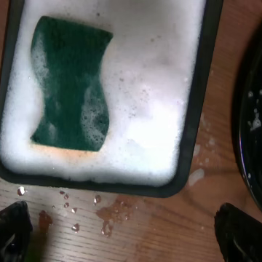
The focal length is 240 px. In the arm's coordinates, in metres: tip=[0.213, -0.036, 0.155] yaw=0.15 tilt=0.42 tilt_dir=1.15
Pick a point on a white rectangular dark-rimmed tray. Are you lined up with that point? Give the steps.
White rectangular dark-rimmed tray: pixel (173, 95)
Where the gripper would land: (88, 149)
Offset right in the image ≈ 0.089 m
Offset up in the image ≈ 0.054 m
Image right, in the arm's axes = (cos(yaw), sin(yaw)) = (cos(0.15), sin(0.15)) = (0.989, 0.149)
Image up, in the arm's axes = (-sin(yaw), cos(yaw)) = (-0.149, 0.989)
Move = offset right × image right + offset up × image up = 0.089 × (0.989, 0.149) + 0.054 × (-0.149, 0.989) = (0.080, 0.067) m
Goal = tip + move = (0.213, -0.036) + (0.080, 0.067) = (0.293, 0.031) m
Length of the move = √(0.080² + 0.067²) = 0.104 m
Lined up (within 0.02 m)? 0.104 ≥ 0.02, so no
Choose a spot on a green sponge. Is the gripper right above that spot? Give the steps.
Green sponge: pixel (71, 87)
Where the gripper would land: (88, 149)
Offset right in the image ≈ -0.015 m
Offset up in the image ≈ 0.060 m
Image right, in the arm's axes = (cos(yaw), sin(yaw)) = (cos(0.15), sin(0.15)) = (0.989, 0.149)
Image up, in the arm's axes = (-sin(yaw), cos(yaw)) = (-0.149, 0.989)
Move = offset right × image right + offset up × image up = -0.015 × (0.989, 0.149) + 0.060 × (-0.149, 0.989) = (-0.024, 0.057) m
Goal = tip + move = (0.213, -0.036) + (-0.024, 0.057) = (0.189, 0.021) m
Length of the move = √((-0.024)² + 0.057²) = 0.062 m
Lined up (within 0.02 m)? 0.062 ≥ 0.02, so no
